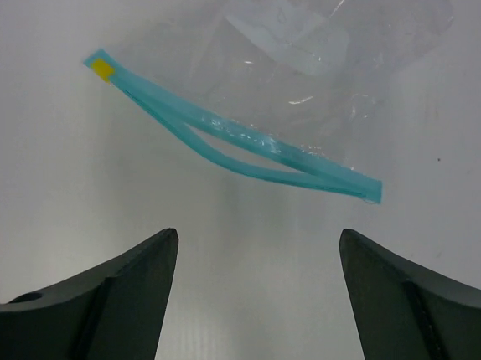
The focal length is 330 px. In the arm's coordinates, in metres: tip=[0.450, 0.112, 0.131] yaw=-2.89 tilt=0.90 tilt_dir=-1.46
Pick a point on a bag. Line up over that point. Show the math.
Bag: at (271, 72)
Going straight down, the gripper lands at: (233, 221)
Error right in the picture ≈ 0.031 m
Error up in the picture ≈ 0.120 m
Picture right, in the arm's axes = (cos(yaw), sin(yaw)) = (cos(-2.89), sin(-2.89)) = (-0.969, -0.249)
Picture up, in the arm's axes = (-sin(yaw), cos(yaw)) = (0.249, -0.969)
Move = error right · picture right + error up · picture up = 0.031 · (-0.969, -0.249) + 0.120 · (0.249, -0.969) = (0.000, -0.124) m
New position = tip + move = (0.450, 0.112) + (0.000, -0.124) = (0.450, -0.012) m
Length of the move = √(0.000² + (-0.124)²) = 0.124 m
Lined up to begin with (within 0.02 m)? 0.124 ≥ 0.02, so no
